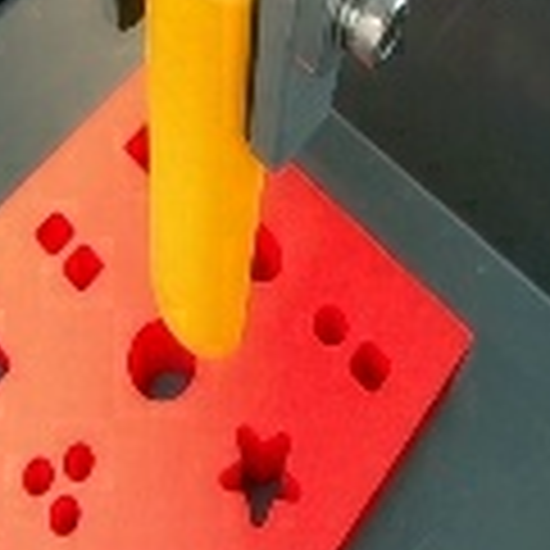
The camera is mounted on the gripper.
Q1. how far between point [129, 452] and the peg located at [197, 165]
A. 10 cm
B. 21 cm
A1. B

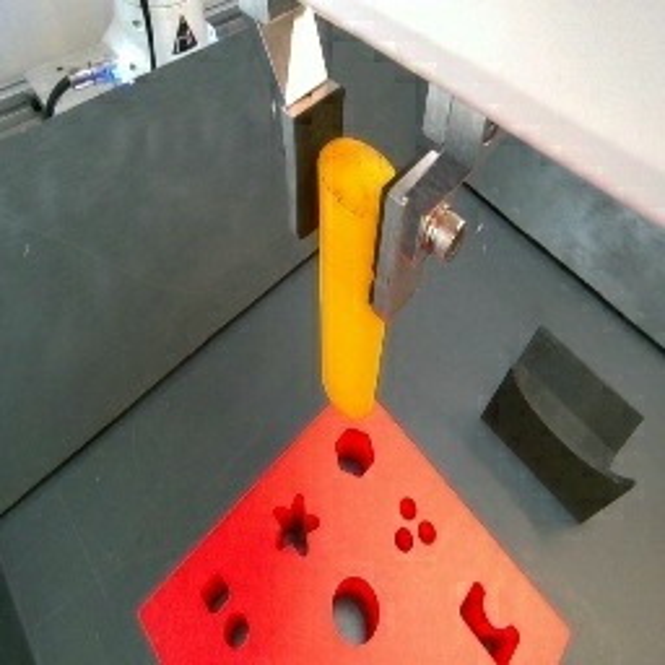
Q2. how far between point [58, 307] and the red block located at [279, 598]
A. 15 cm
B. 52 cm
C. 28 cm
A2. C

